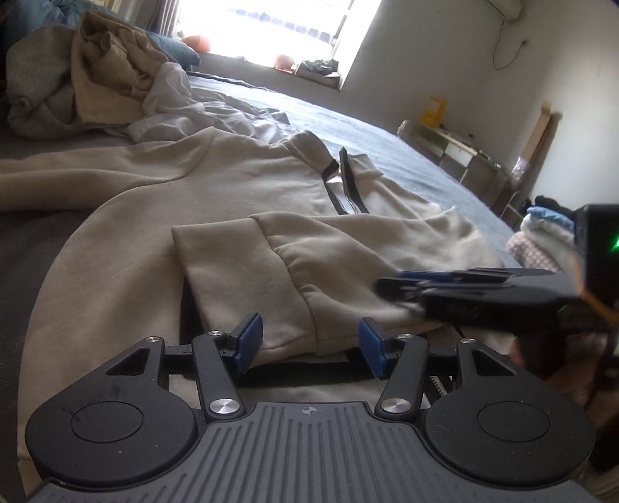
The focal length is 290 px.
the black zip collar seen at (347, 182) observed depth:
42 centimetres
the cuff seen at (217, 263) observed depth:
18 centimetres
the beige sweatshirt seen at (163, 232) observed depth:
19 centimetres
pixel (524, 66) observed depth:
148 centimetres
pixel (260, 120) observed depth:
59 centimetres
pixel (342, 29) observed depth:
217 centimetres
depth to the low desk seen at (456, 151):
171 centimetres
depth to pixel (532, 116):
147 centimetres
